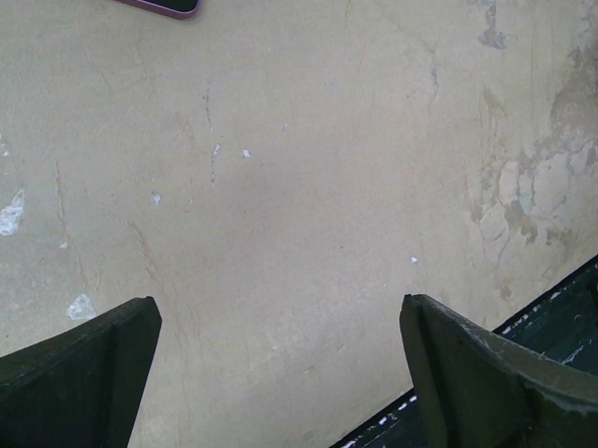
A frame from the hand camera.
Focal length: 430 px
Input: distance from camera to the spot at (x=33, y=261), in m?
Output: 0.265 m
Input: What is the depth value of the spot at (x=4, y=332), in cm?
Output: 25.8 cm
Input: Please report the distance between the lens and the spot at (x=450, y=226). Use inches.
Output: 14.9 in
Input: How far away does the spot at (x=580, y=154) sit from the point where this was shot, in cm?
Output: 44.3 cm
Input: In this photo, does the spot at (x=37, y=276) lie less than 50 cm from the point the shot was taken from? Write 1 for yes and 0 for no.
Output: 1
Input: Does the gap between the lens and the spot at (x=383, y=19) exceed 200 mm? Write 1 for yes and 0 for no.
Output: 1
